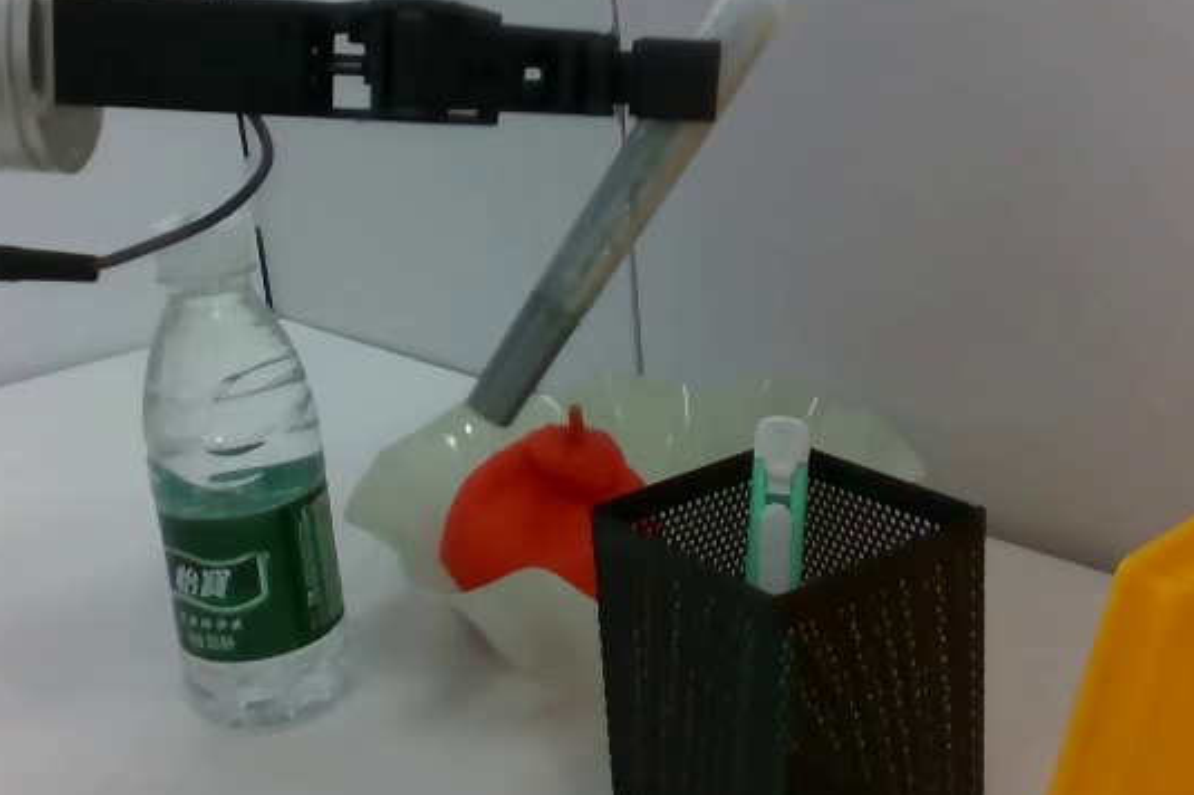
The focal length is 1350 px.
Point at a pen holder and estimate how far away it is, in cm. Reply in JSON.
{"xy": [802, 726], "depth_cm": 31.8}
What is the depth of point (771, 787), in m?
0.325
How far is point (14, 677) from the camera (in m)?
0.533
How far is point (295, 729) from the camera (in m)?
0.477
